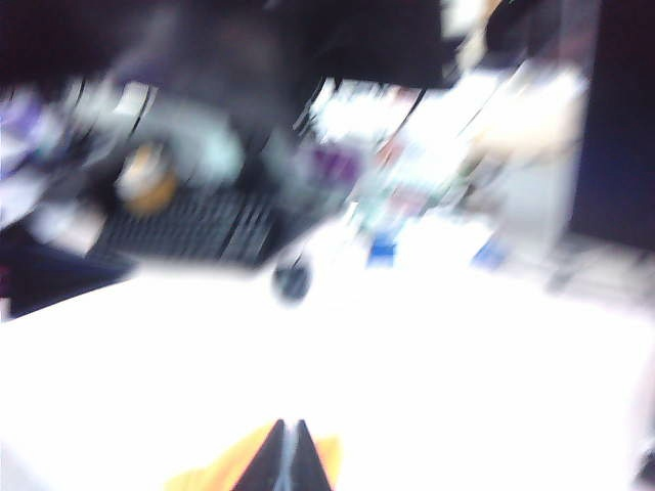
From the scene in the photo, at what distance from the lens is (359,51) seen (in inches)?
29.73

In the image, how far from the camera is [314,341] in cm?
62.8

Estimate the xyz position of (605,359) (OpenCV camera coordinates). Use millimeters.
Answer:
(311, 132, 535)

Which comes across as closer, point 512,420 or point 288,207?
point 512,420

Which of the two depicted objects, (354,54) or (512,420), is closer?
(512,420)

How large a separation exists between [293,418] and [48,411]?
33.3cm

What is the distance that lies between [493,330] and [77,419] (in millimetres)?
541

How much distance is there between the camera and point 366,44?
74.0 centimetres

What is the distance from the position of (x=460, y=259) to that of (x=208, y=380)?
38.8 cm

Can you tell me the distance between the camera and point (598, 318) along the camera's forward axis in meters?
0.581

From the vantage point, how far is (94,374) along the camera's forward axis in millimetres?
648

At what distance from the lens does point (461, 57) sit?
690mm

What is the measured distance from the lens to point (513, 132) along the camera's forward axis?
2.307ft

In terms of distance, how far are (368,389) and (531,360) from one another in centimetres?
19.5

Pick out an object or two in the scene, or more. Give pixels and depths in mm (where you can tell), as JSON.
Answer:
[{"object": "keyboard", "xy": [195, 226], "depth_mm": 822}, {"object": "bare desk", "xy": [461, 358], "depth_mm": 569}, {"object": "rag", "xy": [230, 465]}]

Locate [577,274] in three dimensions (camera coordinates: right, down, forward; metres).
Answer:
(0.322, 0.041, 0.617)

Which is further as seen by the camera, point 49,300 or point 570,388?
point 570,388

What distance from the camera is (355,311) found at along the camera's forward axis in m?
0.658
